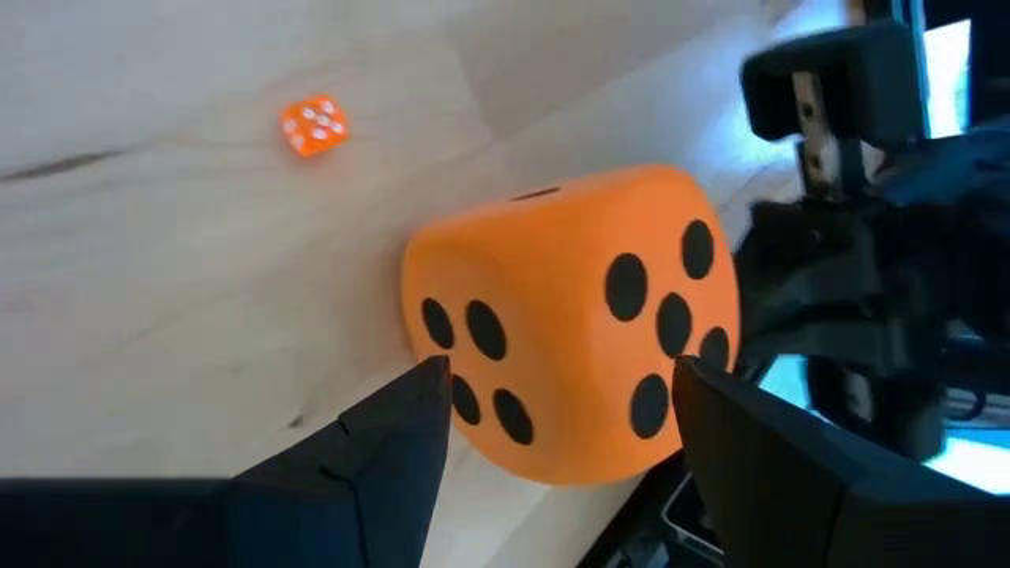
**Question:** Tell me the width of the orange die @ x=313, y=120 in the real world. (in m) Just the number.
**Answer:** 0.020

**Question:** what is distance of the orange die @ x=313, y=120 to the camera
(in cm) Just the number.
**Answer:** 15.8

